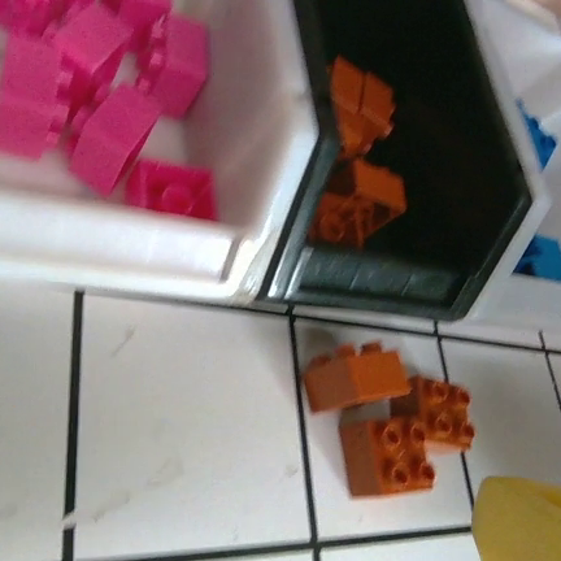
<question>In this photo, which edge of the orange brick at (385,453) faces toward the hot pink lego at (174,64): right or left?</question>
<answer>Left</answer>
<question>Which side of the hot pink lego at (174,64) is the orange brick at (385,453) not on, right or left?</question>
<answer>Left</answer>
